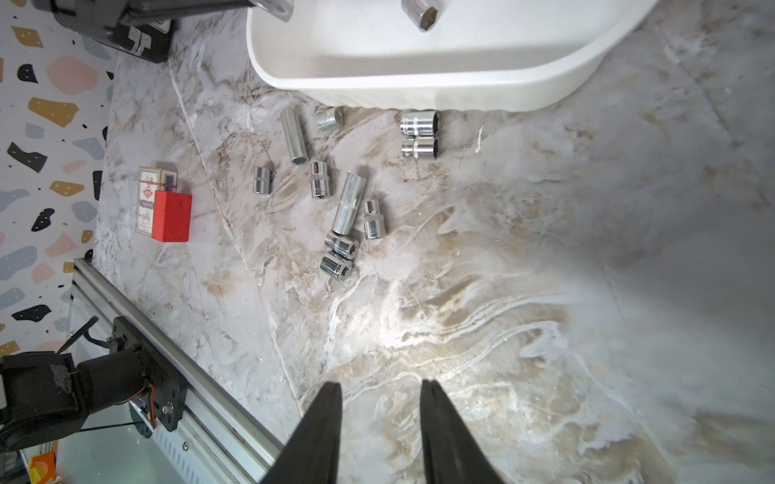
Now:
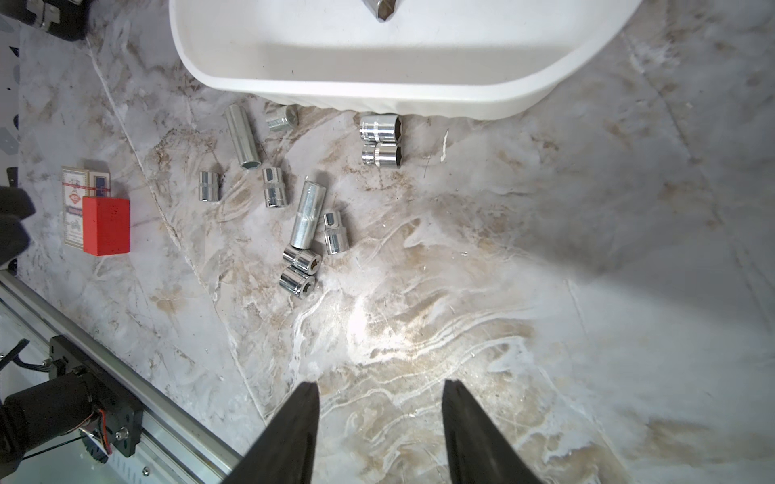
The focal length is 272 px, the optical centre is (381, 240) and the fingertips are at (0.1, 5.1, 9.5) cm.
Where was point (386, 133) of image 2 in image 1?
[425, 127]
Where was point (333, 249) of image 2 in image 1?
[371, 233]
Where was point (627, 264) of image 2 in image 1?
[666, 248]
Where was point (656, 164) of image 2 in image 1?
[695, 148]
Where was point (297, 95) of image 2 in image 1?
[347, 91]
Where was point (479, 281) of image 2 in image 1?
[512, 266]
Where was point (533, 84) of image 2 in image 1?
[564, 66]
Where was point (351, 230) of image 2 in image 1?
[388, 218]
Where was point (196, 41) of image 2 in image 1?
[265, 51]
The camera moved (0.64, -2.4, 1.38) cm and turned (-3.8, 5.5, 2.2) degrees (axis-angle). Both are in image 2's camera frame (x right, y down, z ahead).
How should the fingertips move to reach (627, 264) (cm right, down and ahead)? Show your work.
In image 1: (666, 248)
Lens distortion: small
Corrected for the turn = (666, 248) rotated by (3.8, -5.5, -2.2) degrees = (616, 220)
Disparity in y = 220 - 264 = -44 px
Pixels from centre = 220 - 240 = -20 px
Depth = (focal length * move down - pixels from centre * move ahead) / disparity = (272 * (-2.4) - (-20) * 1.38) / (-44) = (-652.8 - (-27.6)) / (-44) = -625.2 / (-44) = 14.2 cm
Right of the camera = (x - centre x) * depth / focal length = (627 - 381) * 14.2 / 272 = 12.8 cm
Down from the camera = (y - centre y) * depth / focal length = (264 - 240) * 14.2 / 272 = 1.3 cm
Offset = (right, down, depth) - fingertips = (12.8, 1.3, 14.2) - (0.1, 5.1, 9.5) = (12.7, -3.8, 4.7) cm
Between the fingers? no
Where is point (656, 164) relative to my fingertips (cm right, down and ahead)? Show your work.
In image 1: (695, 148)
Lens distortion: small
Corrected for the turn = (695, 148) rotated by (3.8, -5.5, -2.2) degrees = (643, 127)
Disparity in y = 127 - 164 = -37 px
Pixels from centre = 127 - 240 = -113 px
Depth = (focal length * move down - pixels from centre * move ahead) / disparity = (272 * (-2.4) - (-113) * 1.38) / (-37) = (-652.8 - (-155.94)) / (-37) = -496.86 / (-37) = 13.4 cm
Right of the camera: about 13.6 cm
Down from the camera: about -3.5 cm
Offset = (right, down, depth) - fingertips = (13.6, -3.5, 13.4) - (0.1, 5.1, 9.5) = (13.5, -8.6, 3.9) cm
Between the fingers? no
